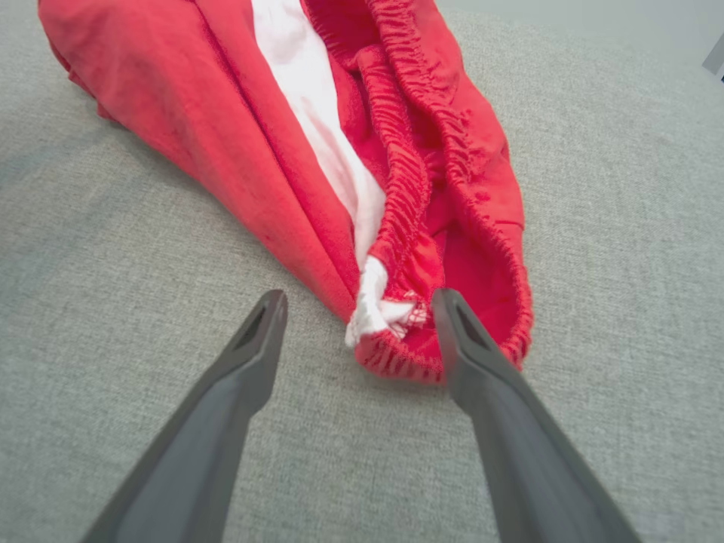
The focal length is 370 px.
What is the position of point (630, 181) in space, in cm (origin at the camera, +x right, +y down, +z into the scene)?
(12.6, -4.2, 17.7)

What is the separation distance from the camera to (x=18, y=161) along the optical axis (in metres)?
0.159

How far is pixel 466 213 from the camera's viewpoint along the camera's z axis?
128mm

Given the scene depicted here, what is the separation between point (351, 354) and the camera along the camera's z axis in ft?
0.406

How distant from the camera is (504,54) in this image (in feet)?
0.833

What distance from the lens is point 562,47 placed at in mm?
280

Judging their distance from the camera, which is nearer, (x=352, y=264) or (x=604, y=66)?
(x=352, y=264)

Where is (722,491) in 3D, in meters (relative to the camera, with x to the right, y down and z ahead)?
(0.105, 0.064, 0.107)

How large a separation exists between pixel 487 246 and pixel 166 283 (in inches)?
4.51

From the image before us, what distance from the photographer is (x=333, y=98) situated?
148mm

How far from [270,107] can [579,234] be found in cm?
13.0

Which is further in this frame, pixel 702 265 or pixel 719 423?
pixel 702 265

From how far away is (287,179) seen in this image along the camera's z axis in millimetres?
123

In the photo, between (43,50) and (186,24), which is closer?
(186,24)

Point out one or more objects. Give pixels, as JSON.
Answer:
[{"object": "thick elastic band", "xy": [406, 189]}]

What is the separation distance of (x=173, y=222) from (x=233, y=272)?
3.6 centimetres

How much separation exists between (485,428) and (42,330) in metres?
0.147

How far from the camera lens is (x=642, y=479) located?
0.108 meters
